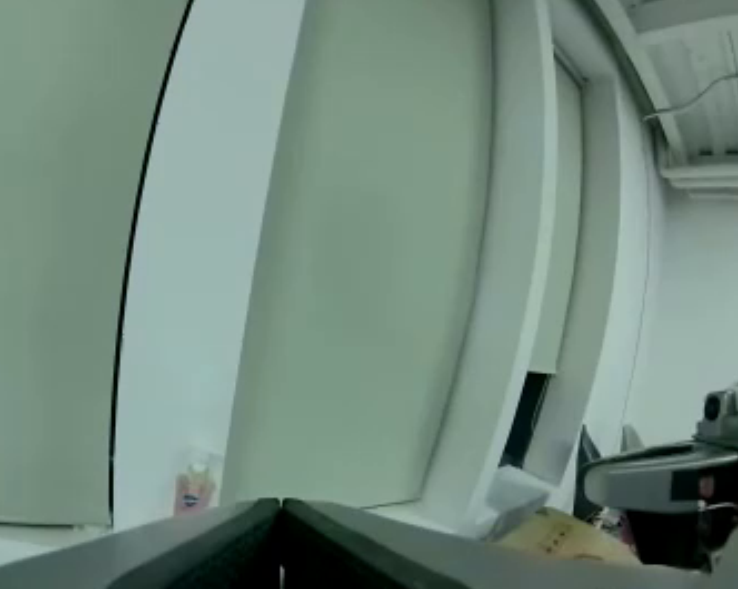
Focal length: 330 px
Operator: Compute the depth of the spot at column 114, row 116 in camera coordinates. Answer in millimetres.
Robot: 507 millimeters
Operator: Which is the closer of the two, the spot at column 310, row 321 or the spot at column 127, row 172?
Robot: The spot at column 127, row 172
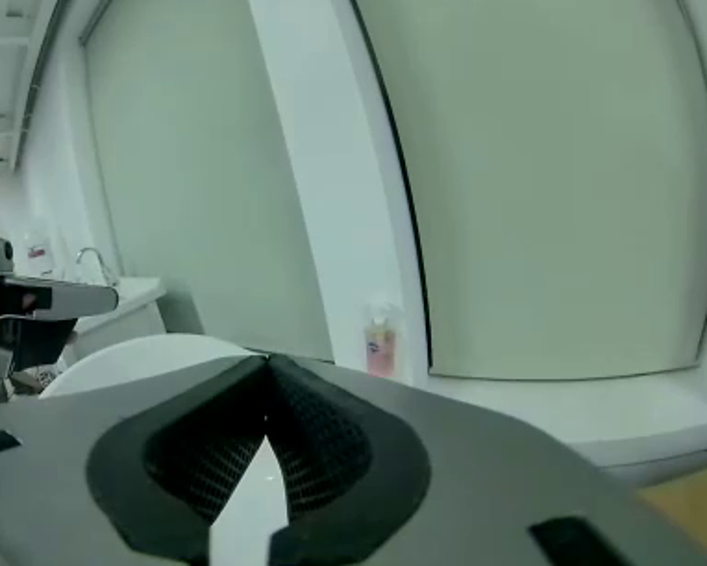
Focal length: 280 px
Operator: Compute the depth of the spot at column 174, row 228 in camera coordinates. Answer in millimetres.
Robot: 1097 millimeters
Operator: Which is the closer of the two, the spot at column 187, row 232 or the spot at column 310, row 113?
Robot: The spot at column 310, row 113
